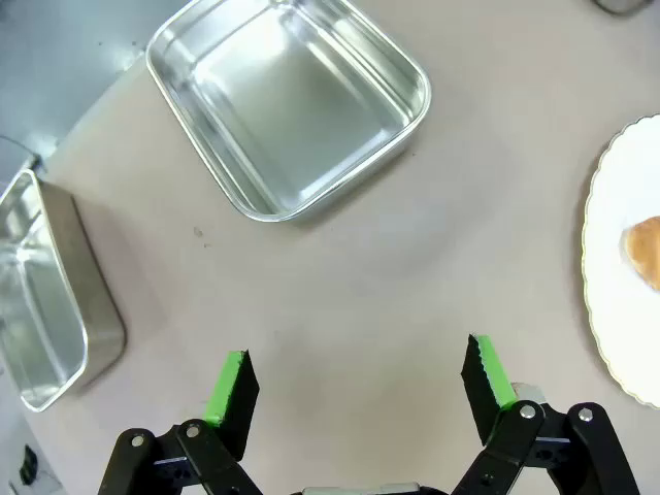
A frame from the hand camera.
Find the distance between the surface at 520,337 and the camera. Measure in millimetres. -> About 214mm
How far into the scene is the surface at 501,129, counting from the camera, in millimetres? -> About 227mm
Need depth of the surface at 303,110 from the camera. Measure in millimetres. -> About 246mm
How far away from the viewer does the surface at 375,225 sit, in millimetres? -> About 237mm
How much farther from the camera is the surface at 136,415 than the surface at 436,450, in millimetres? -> About 39mm
